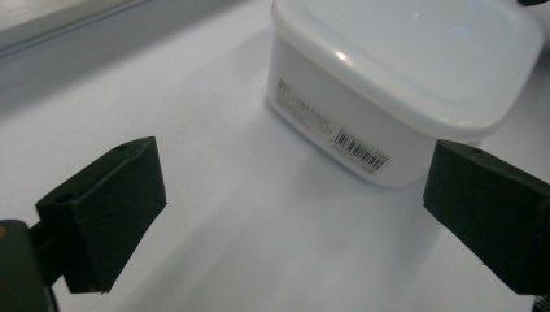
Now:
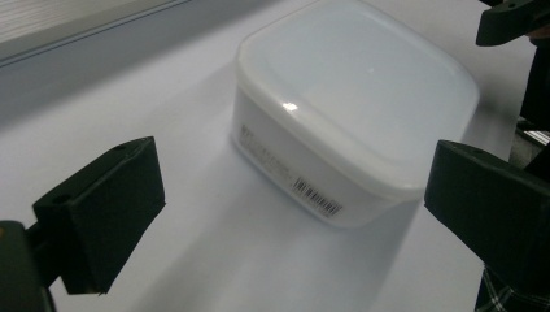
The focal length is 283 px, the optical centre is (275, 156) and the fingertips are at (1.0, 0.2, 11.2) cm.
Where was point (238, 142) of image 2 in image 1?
[273, 101]
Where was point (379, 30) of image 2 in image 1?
out of view
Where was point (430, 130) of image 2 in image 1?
[488, 72]
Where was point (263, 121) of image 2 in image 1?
[305, 71]
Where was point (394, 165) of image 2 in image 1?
[451, 104]
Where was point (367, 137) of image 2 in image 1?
[420, 77]
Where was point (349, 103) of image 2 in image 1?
[400, 48]
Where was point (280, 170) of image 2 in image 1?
[320, 125]
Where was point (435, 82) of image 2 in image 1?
[490, 26]
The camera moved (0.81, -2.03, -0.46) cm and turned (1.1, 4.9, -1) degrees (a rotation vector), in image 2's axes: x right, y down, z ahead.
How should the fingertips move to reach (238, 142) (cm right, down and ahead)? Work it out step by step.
In image 1: (273, 101)
Lens distortion: small
Corrected for the turn = (273, 101) rotated by (-1.1, -4.9, 1) degrees = (250, 106)
Shift in y = 106 − 142 = -36 px
Pixels from centre = 106 − 156 = -50 px
Depth = (focal length × move down − pixels from centre × move ahead) ÷ shift = (283 × (-2.03) − (-50) × (-0.46)) ÷ (-36) = (-574.49 − 23) ÷ (-36) = -597.49 ÷ (-36) = 16.6 cm
Right of the camera = (x − centre x) × depth ÷ focal length = (238 − 275) × 16.6 ÷ 283 = -2.2 cm
Down from the camera = (y − centre y) × depth ÷ focal length = (142 − 156) × 16.6 ÷ 283 = -0.8 cm
From the fingertips = (right, down, depth) − fingertips = (-2.2, -0.8, 16.6) − (1.0, 0.2, 11.2) = (-3.2, -1.0, 5.4) cm
Between the fingers? no
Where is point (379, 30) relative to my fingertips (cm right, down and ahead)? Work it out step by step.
In image 1: out of view, so can't triangulate
Estimated depth ≈ 17.4 cm
Right of the camera = (x − centre x) × depth ÷ focal length = (379 − 275) × 17.4 ÷ 283 = 6.4 cm
Down from the camera = (y − centre y) × depth ÷ focal length = (30 − 156) × 17.4 ÷ 283 = -7.7 cm
From the fingertips = (right, down, depth) − fingertips = (6.4, -7.7, 17.4) − (1.0, 0.2, 11.2) = (5.4, -7.9, 6.2) cm
Between the fingers? no
